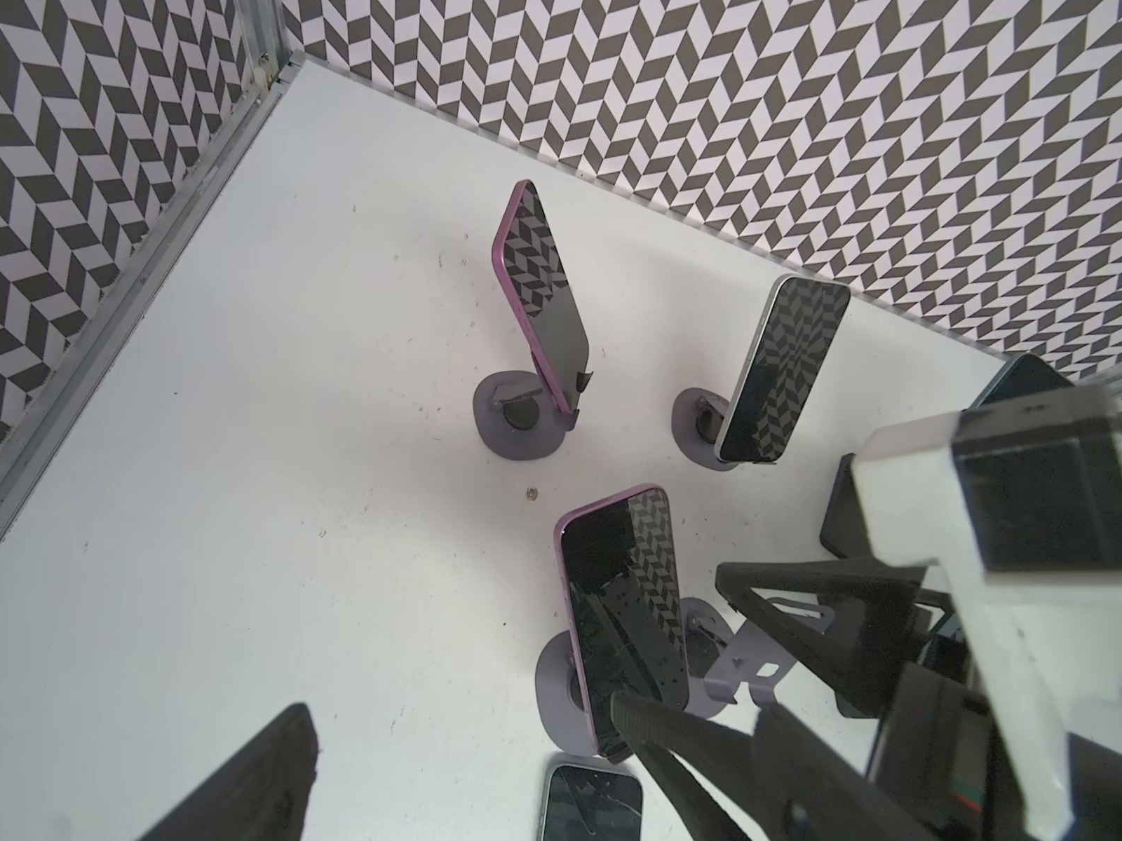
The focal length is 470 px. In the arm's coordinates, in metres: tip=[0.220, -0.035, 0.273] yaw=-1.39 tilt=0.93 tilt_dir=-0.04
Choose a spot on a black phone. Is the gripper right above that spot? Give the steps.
Black phone: at (593, 798)
Spot straight below the gripper: (410, 691)
Offset right in the image ≈ 0.130 m
Offset up in the image ≈ -0.064 m
Image right, in the arm's axes = (cos(yaw), sin(yaw)) = (cos(-1.39), sin(-1.39)) = (0.180, -0.984)
Image up, in the arm's axes = (-sin(yaw), cos(yaw)) = (0.984, 0.180)
Move = offset right * image right + offset up * image up = 0.130 * (0.180, -0.984) + (-0.064) * (0.984, 0.180) = (-0.040, -0.139) m
Target = tip + move = (0.220, -0.035) + (-0.040, -0.139) = (0.180, -0.174) m
Distance to move = sqrt((-0.040)^2 + (-0.139)^2) = 0.145 m
Lined up (within 0.02 m)? 0.145 >= 0.02, so no
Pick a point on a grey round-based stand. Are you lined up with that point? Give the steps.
Grey round-based stand: at (695, 407)
Spot straight below the gripper: (410, 691)
Offset right in the image ≈ 0.262 m
Offset up in the image ≈ 0.240 m
Image right, in the arm's axes = (cos(yaw), sin(yaw)) = (cos(-1.39), sin(-1.39)) = (0.180, -0.984)
Image up, in the arm's axes = (-sin(yaw), cos(yaw)) = (0.984, 0.180)
Move = offset right * image right + offset up * image up = 0.262 * (0.180, -0.984) + 0.240 * (0.984, 0.180) = (0.283, -0.215) m
Target = tip + move = (0.220, -0.035) + (0.283, -0.215) = (0.503, -0.250) m
Distance to move = sqrt(0.283^2 + (-0.215)^2) = 0.355 m
Lined up (within 0.02 m)? 0.355 >= 0.02, so no
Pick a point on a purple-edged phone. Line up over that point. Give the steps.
Purple-edged phone: at (527, 267)
Spot straight below the gripper: (410, 691)
Offset right in the image ≈ 0.045 m
Offset up in the image ≈ 0.234 m
Image right, in the arm's axes = (cos(yaw), sin(yaw)) = (cos(-1.39), sin(-1.39)) = (0.180, -0.984)
Image up, in the arm's axes = (-sin(yaw), cos(yaw)) = (0.984, 0.180)
Move = offset right * image right + offset up * image up = 0.045 * (0.180, -0.984) + 0.234 * (0.984, 0.180) = (0.238, -0.002) m
Target = tip + move = (0.220, -0.035) + (0.238, -0.002) = (0.458, -0.037) m
Distance to move = sqrt(0.238^2 + (-0.002)^2) = 0.238 m
Already lined up (within 0.02 m)? 0.238 >= 0.02, so no
